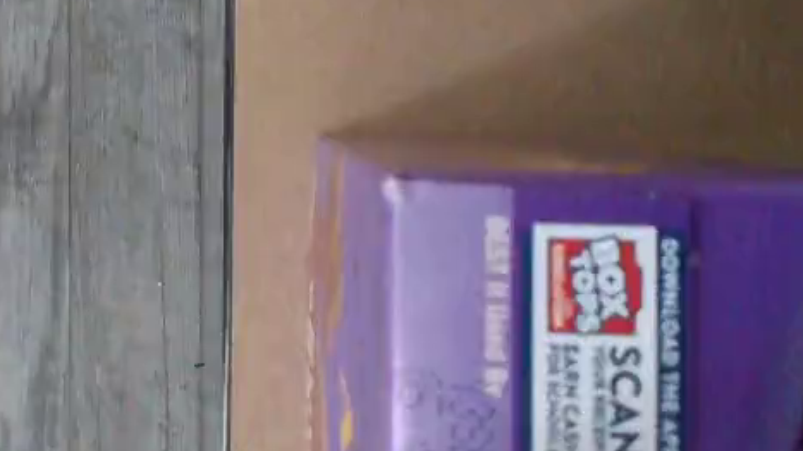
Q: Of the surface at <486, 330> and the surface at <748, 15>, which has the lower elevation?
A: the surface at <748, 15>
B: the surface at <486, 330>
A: A
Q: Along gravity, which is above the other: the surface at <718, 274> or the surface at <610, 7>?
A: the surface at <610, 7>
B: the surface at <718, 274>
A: B
